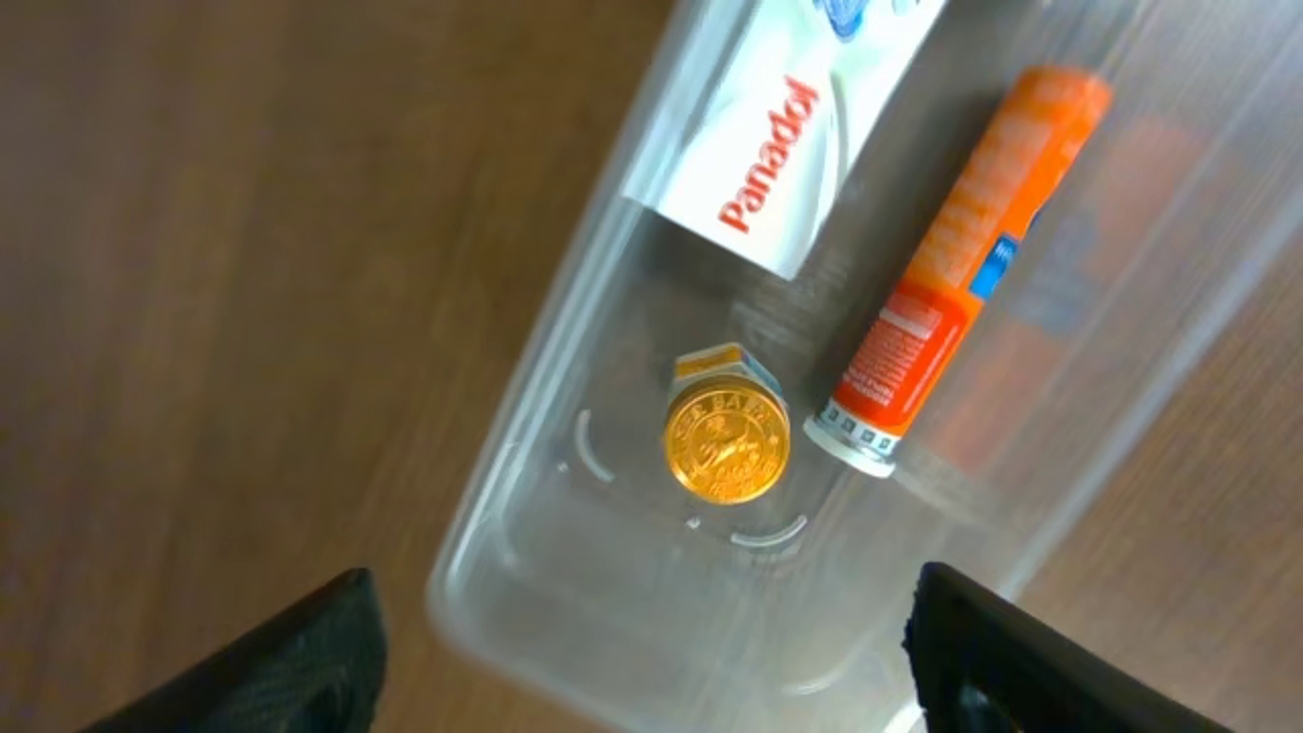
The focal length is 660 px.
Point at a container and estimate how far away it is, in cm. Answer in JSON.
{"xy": [685, 613], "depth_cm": 28.4}
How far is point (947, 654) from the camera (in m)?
0.08
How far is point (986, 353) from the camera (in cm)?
24.4
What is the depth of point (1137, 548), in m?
0.26
